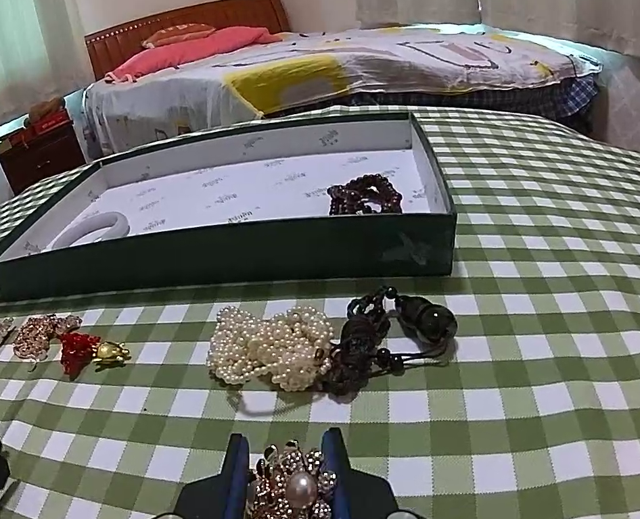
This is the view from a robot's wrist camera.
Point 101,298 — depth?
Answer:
23.3 cm
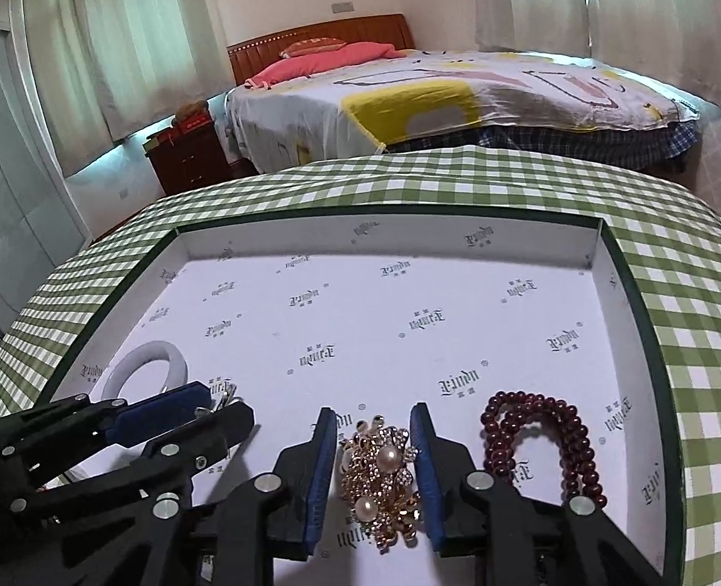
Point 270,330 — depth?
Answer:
19.5 cm
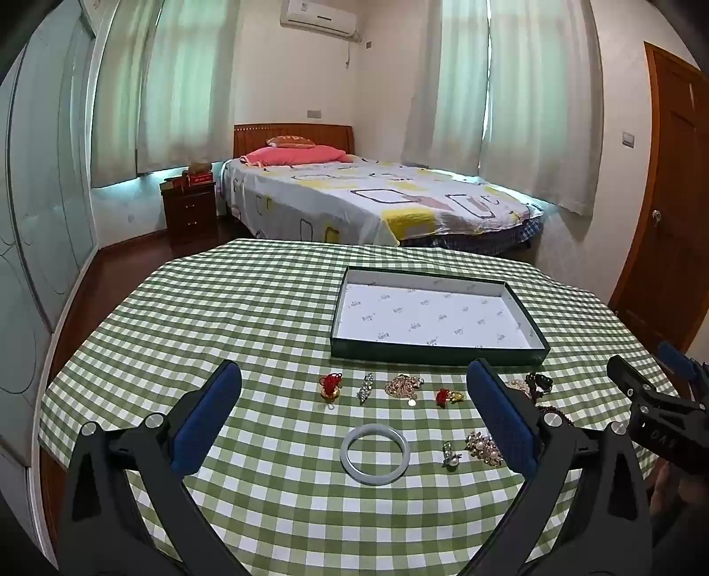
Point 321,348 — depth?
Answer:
37.5 cm
